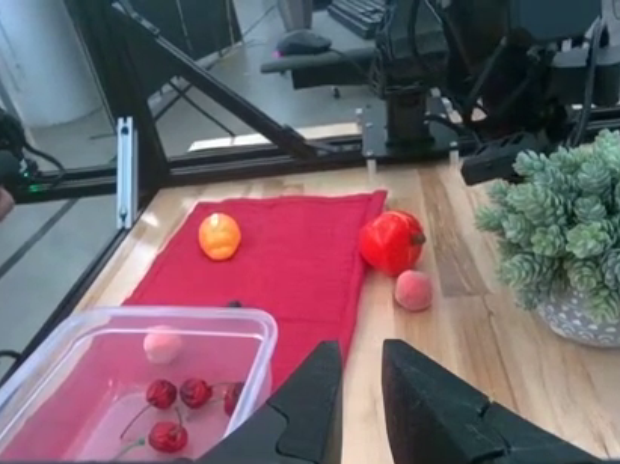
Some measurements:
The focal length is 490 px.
From the end effector fingertips to the small red cherry seen at <195, 390> it is two hundred seventy-four millimetres.
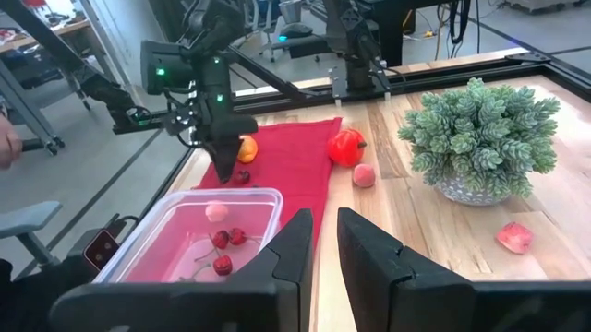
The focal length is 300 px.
From the end effector fingertips to the wrinkled dark red fruit seen at <223, 263> it is two hundred seventy-two millimetres.
